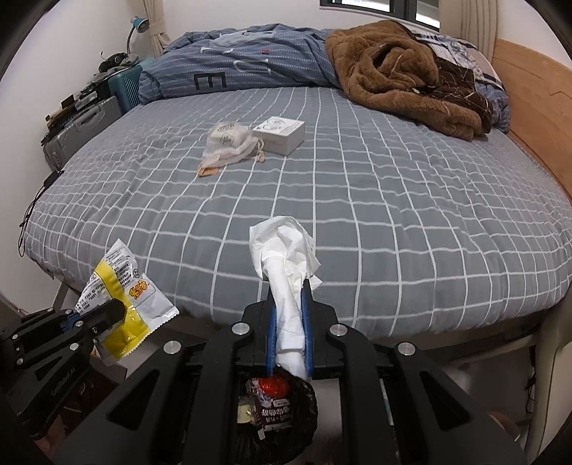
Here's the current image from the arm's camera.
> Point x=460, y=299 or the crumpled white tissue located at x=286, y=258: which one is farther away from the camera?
Point x=460, y=299
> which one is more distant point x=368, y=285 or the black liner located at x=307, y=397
The black liner located at x=307, y=397
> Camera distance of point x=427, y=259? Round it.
About 0.22 meters
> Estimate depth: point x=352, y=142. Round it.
About 0.40 meters
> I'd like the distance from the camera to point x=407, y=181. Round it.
About 0.32 meters
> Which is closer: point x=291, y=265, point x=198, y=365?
Point x=198, y=365
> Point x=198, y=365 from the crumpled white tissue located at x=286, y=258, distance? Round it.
About 0.08 meters
